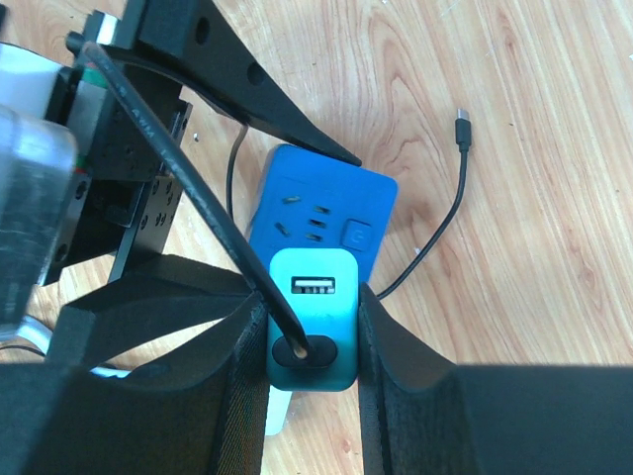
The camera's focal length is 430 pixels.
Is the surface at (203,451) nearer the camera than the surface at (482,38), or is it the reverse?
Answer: The surface at (203,451).
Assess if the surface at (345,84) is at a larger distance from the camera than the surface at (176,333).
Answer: No.
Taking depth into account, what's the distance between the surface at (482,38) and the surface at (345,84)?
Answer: About 8.5 cm.
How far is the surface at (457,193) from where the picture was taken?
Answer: About 25.7 cm.
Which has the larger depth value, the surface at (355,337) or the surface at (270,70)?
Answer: The surface at (270,70).
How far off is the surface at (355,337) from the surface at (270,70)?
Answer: About 21.4 cm.
